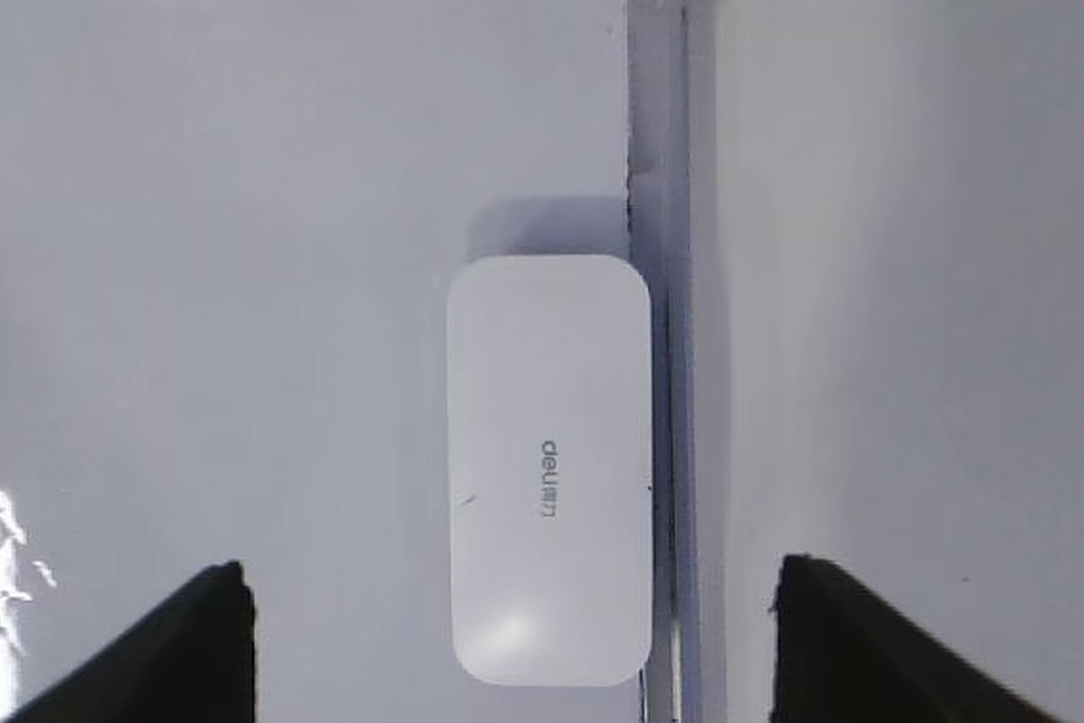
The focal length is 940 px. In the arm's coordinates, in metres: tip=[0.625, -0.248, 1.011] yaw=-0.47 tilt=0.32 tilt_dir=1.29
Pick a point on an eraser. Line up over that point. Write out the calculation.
Eraser: pixel (549, 471)
Where the gripper would land: (532, 455)
Offset right in the picture ~ 0.005 m
Offset up in the picture ~ -0.004 m
Picture right, in the arm's axes = (cos(yaw), sin(yaw)) = (cos(-0.47), sin(-0.47)) = (0.892, -0.453)
Picture up, in the arm's axes = (-sin(yaw), cos(yaw)) = (0.453, 0.892)
Move = offset right * picture right + offset up * picture up = 0.005 * (0.892, -0.453) + (-0.004) * (0.453, 0.892) = (0.003, -0.006) m
Target = tip + move = (0.625, -0.248) + (0.003, -0.006) = (0.628, -0.254) m
Length of the move = sqrt(0.003**2 + (-0.006)**2) = 0.007 m
Already lined up (within 0.02 m)? 0.007 < 0.02, so yes
